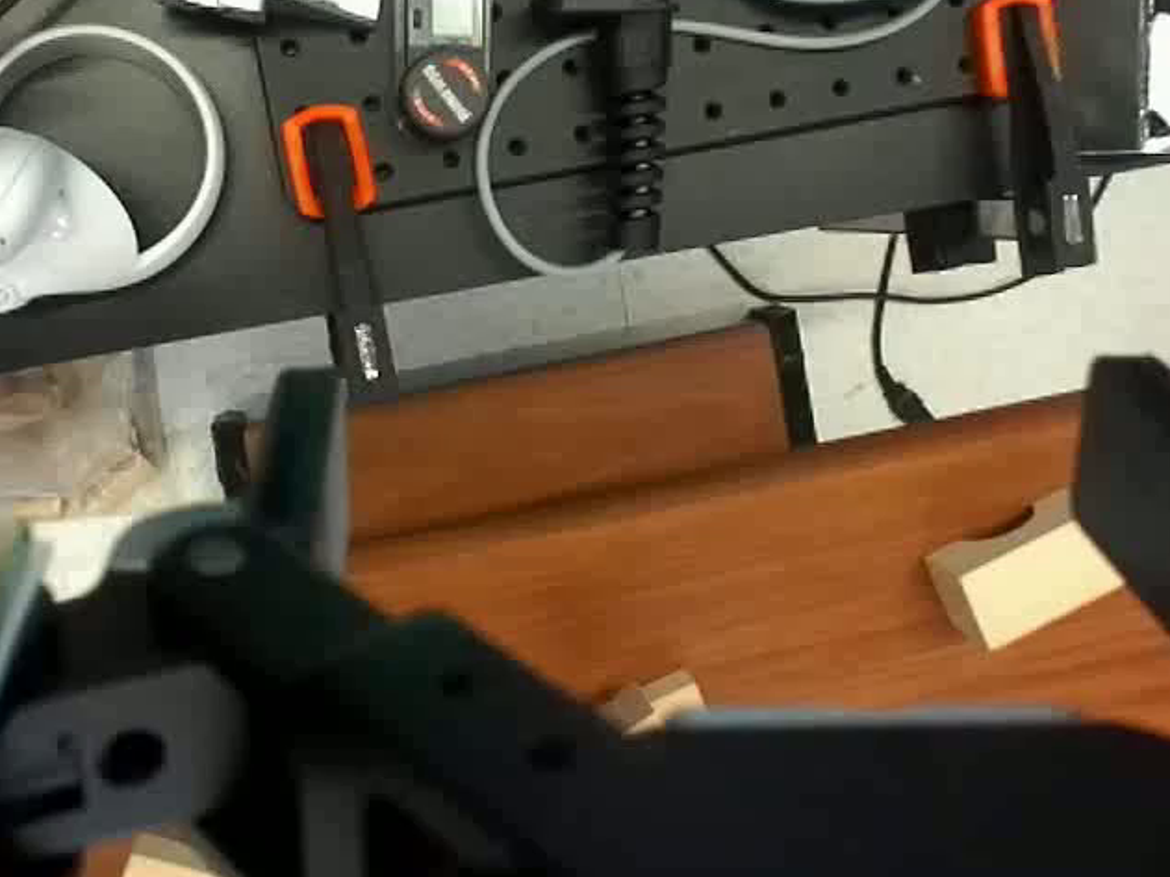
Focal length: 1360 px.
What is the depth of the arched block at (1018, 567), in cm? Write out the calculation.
Physical span ≈ 3.7 cm
Opposite edges: (1001, 533), (1047, 626)
Span in the image = √((1047 − 1001)² + (626 − 533)²) = 104 px
Distance from the camera = focal length × physical span ÷ span in the image = 1360 × 3.7 ÷ 104 = 48.4 cm
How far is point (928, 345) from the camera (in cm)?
136.4
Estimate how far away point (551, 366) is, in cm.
124.0
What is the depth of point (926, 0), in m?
0.53
